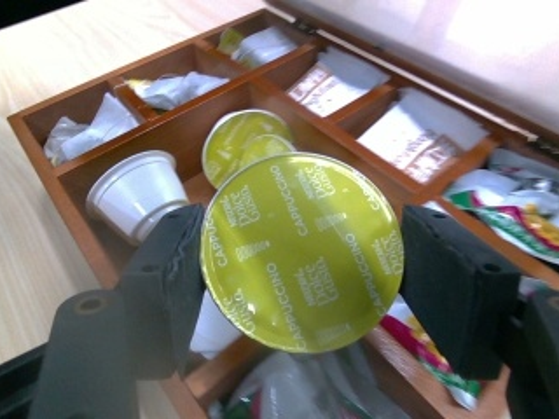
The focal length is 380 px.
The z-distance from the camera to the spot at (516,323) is 6.8 cm.
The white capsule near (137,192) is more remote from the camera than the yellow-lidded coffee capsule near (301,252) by 9.4 cm.
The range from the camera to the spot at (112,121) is 22.0 cm.
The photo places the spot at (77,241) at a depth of 15.6 cm.
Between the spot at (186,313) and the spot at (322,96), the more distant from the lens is the spot at (322,96).
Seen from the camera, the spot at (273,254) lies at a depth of 8.8 cm.
